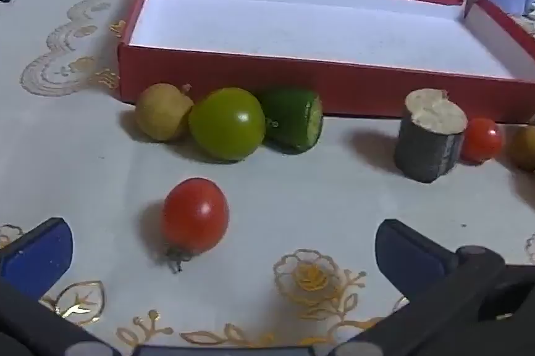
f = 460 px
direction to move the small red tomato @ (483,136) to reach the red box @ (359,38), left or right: left
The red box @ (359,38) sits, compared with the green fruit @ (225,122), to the right in the photo.
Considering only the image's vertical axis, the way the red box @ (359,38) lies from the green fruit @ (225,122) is up.
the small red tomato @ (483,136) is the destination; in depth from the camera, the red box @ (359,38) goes closer
